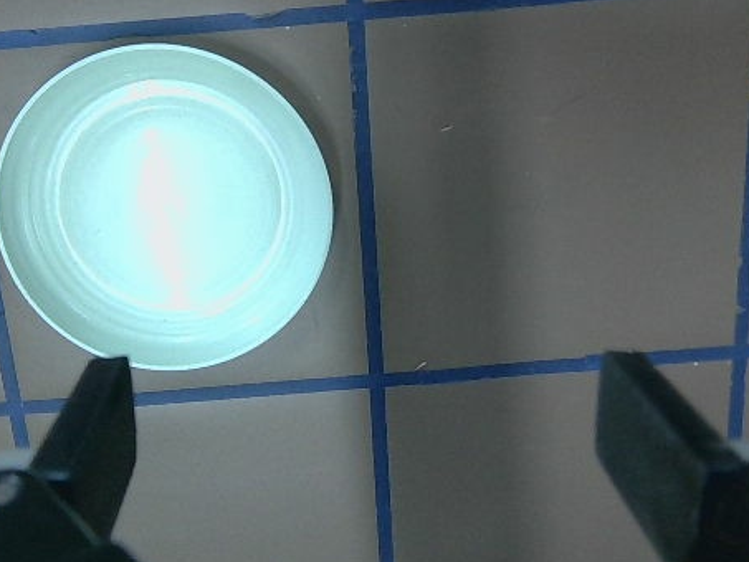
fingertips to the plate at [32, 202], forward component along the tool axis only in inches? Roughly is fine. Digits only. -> 12
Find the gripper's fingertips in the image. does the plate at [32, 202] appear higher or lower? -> higher
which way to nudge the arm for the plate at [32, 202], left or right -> left
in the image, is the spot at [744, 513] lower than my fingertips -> yes
